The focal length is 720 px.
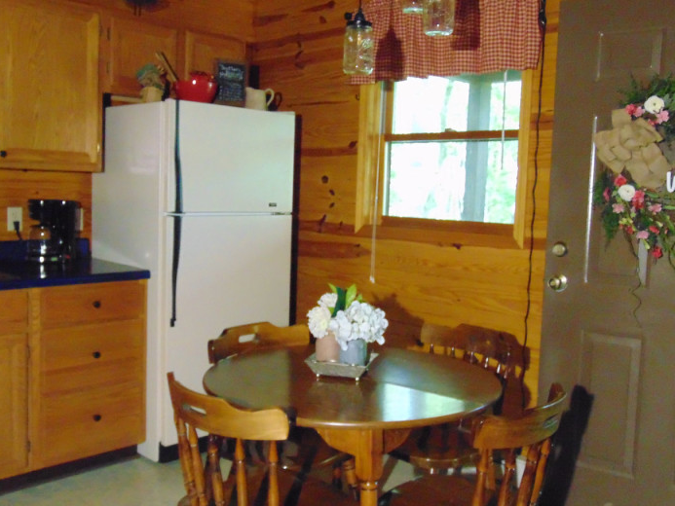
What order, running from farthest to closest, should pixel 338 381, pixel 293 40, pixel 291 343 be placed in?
1. pixel 293 40
2. pixel 291 343
3. pixel 338 381

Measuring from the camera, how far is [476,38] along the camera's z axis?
9.91 ft

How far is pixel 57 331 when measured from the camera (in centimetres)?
297

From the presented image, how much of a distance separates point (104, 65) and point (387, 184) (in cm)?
146

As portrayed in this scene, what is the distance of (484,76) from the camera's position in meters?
3.19

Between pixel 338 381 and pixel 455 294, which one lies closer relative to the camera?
pixel 338 381

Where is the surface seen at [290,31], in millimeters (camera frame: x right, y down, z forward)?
(-254, -1203, 3931)

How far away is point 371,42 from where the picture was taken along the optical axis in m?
2.29

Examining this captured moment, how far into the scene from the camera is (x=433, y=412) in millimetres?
1856

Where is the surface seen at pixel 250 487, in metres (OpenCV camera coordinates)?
(-0.24, 0.66, 2.04)

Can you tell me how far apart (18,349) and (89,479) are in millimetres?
650

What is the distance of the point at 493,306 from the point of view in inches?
122

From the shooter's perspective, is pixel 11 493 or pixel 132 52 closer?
pixel 11 493

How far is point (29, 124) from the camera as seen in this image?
3.15m

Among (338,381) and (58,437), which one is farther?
(58,437)

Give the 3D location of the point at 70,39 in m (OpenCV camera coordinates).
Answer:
(-1.20, -0.96, 3.26)

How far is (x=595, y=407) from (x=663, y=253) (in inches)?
25.4

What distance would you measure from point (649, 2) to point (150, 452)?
275 cm

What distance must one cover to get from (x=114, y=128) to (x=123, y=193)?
31 cm

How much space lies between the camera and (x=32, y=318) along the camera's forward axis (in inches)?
114

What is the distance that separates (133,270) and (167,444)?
79 cm

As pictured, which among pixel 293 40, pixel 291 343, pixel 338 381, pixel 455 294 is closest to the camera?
pixel 338 381

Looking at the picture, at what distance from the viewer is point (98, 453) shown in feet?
10.4
